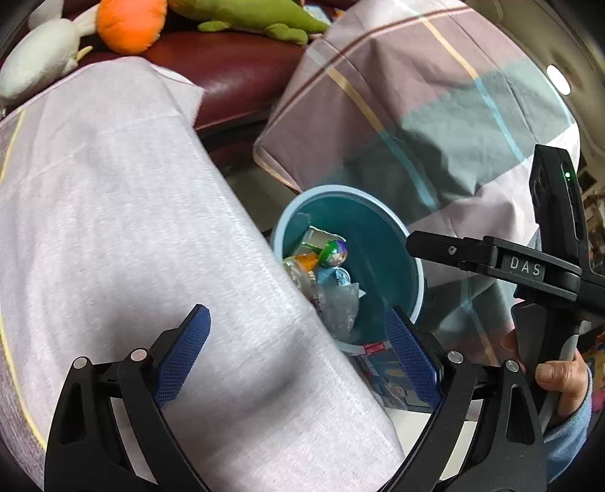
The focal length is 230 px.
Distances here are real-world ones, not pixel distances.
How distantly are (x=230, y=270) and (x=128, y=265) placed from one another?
0.256ft

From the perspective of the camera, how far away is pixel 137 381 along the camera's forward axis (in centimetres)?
5.3

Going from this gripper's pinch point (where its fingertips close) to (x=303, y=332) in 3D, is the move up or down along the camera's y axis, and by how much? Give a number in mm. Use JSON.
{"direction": "down", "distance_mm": 29}

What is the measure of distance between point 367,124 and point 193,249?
311 millimetres

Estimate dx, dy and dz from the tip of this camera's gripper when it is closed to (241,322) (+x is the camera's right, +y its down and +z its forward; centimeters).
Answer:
(-3.7, 1.7, 2.0)

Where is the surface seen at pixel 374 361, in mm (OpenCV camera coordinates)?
(226, 334, 589)

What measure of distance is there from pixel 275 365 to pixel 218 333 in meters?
0.044

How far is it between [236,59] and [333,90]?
1.087 feet

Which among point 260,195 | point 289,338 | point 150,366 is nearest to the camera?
point 150,366

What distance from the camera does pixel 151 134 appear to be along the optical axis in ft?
0.599

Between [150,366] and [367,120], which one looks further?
[367,120]

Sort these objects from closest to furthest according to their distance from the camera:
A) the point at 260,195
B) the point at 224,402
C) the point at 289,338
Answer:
1. the point at 224,402
2. the point at 289,338
3. the point at 260,195

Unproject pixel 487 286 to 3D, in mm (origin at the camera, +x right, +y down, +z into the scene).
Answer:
(299, 63, 269)

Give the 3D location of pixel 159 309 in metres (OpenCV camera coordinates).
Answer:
(-0.092, 0.042, 0.132)

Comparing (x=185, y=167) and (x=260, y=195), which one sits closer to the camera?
(x=185, y=167)

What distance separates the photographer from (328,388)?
5.93 inches

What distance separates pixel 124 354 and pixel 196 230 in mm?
107

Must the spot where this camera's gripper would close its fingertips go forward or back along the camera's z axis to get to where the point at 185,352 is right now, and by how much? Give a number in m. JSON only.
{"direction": "back", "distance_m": 0.048}

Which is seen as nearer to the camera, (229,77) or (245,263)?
(245,263)

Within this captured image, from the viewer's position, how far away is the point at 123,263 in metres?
0.133

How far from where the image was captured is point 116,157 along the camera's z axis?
0.520ft

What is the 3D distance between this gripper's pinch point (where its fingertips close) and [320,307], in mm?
193

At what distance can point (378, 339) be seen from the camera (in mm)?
294

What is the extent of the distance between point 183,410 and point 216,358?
0.045 m

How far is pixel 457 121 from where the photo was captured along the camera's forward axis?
250 millimetres

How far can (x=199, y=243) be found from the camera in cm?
16.2

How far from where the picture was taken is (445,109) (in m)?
0.250
